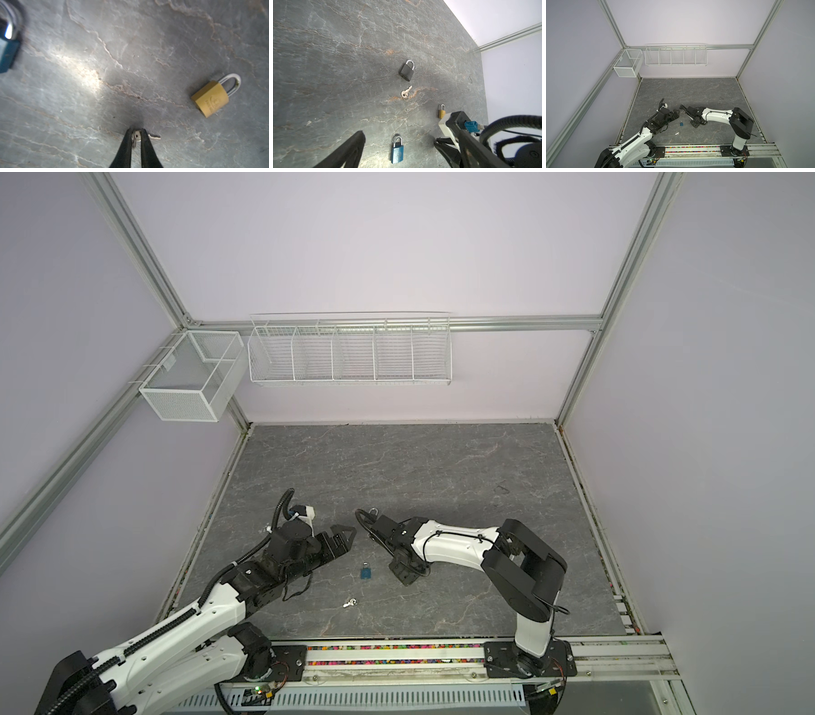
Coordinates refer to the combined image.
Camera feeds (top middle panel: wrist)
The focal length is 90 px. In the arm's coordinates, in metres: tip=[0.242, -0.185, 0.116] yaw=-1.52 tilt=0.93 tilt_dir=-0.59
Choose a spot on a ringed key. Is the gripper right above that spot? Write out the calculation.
Ringed key: pixel (406, 94)
Spot straight below the gripper: (372, 123)
Offset right in the picture ~ 0.074 m
Offset up in the picture ~ 0.056 m
Picture right, in the arm's axes = (cos(yaw), sin(yaw)) = (cos(-1.52), sin(-1.52)) = (0.051, -0.999)
Picture up, in the arm's axes = (-sin(yaw), cos(yaw)) = (0.999, 0.051)
Move = offset right * picture right + offset up * picture up = 0.074 * (0.051, -0.999) + 0.056 * (0.999, 0.051) = (0.060, -0.071) m
New position = tip + move = (0.242, -0.185) + (0.060, -0.071) = (0.302, -0.256) m
Length of the move = sqrt(0.060**2 + (-0.071)**2) = 0.093 m
Lined up (within 0.02 m)? 0.093 >= 0.02, so no
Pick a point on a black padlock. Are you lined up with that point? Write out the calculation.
Black padlock: pixel (406, 70)
Spot straight below the gripper: (372, 123)
Offset right in the picture ~ 0.067 m
Offset up in the picture ~ 0.108 m
Picture right, in the arm's axes = (cos(yaw), sin(yaw)) = (cos(-1.52), sin(-1.52)) = (0.051, -0.999)
Picture up, in the arm's axes = (-sin(yaw), cos(yaw)) = (0.999, 0.051)
Move = offset right * picture right + offset up * picture up = 0.067 * (0.051, -0.999) + 0.108 * (0.999, 0.051) = (0.111, -0.061) m
New position = tip + move = (0.242, -0.185) + (0.111, -0.061) = (0.353, -0.246) m
Length of the move = sqrt(0.111**2 + (-0.061)**2) = 0.127 m
Lined up (within 0.02 m)? 0.127 >= 0.02, so no
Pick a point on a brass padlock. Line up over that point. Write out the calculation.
Brass padlock: pixel (442, 111)
Spot straight below the gripper: (372, 123)
Offset right in the picture ~ 0.203 m
Offset up in the picture ~ 0.014 m
Picture right, in the arm's axes = (cos(yaw), sin(yaw)) = (cos(-1.52), sin(-1.52)) = (0.051, -0.999)
Picture up, in the arm's axes = (-sin(yaw), cos(yaw)) = (0.999, 0.051)
Move = offset right * picture right + offset up * picture up = 0.203 * (0.051, -0.999) + 0.014 * (0.999, 0.051) = (0.024, -0.202) m
New position = tip + move = (0.242, -0.185) + (0.024, -0.202) = (0.266, -0.387) m
Length of the move = sqrt(0.024**2 + (-0.202)**2) = 0.203 m
Already lined up (within 0.02 m)? 0.203 >= 0.02, so no
